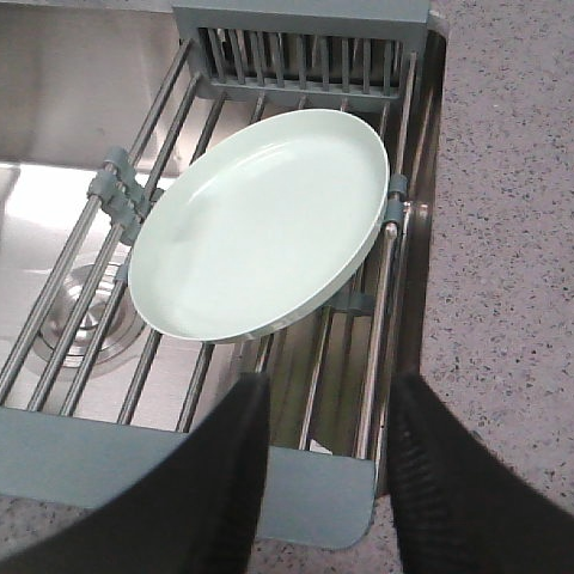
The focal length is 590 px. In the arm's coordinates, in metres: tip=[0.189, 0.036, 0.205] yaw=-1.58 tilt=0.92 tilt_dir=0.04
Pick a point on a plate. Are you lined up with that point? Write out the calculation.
Plate: pixel (261, 227)
Where the gripper would land if lowered vertically: (343, 514)
Gap right in the image: about -0.054 m
Gap up in the image: about 0.184 m
Image right, in the arm's axes = (cos(yaw), sin(yaw)) = (cos(-1.58), sin(-1.58)) = (-0.009, -1.000)
Image up, in the arm's axes = (-sin(yaw), cos(yaw)) = (1.000, -0.009)
Move = gap right * image right + gap up * image up = -0.054 * (-0.009, -1.000) + 0.184 * (1.000, -0.009) = (0.184, 0.052) m
Goal = tip + move = (0.189, 0.036) + (0.184, 0.052) = (0.373, 0.088) m
Distance to move = sqrt(0.184^2 + 0.052^2) = 0.191 m
Lined up (within 0.02 m)? 0.191 >= 0.02, so no
